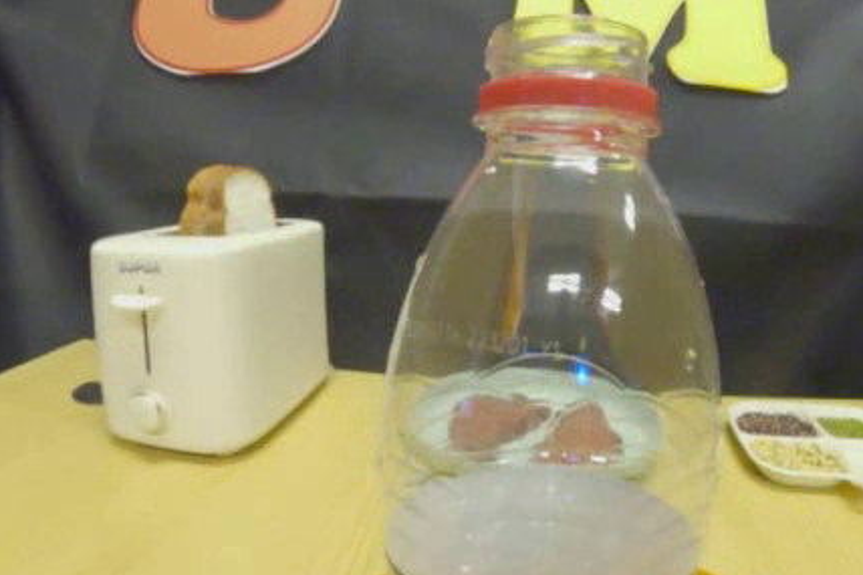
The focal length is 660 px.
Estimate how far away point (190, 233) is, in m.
0.450
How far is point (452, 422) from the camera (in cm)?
9.2
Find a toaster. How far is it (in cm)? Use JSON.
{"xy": [202, 297], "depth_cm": 38.2}
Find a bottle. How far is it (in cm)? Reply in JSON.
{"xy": [553, 362], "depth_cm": 9.0}
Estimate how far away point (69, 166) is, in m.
0.640
